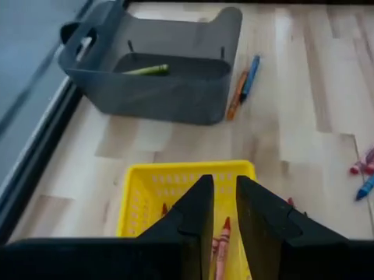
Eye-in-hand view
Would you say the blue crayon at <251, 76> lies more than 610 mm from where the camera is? No
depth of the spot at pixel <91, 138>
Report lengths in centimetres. Approximately 32.5 cm
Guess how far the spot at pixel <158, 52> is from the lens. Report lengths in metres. Approximately 0.396 m
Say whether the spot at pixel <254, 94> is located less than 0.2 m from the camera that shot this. No
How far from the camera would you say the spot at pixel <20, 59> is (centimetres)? Approximately 183.2 cm
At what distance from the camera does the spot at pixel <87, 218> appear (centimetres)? Approximately 26.9 cm
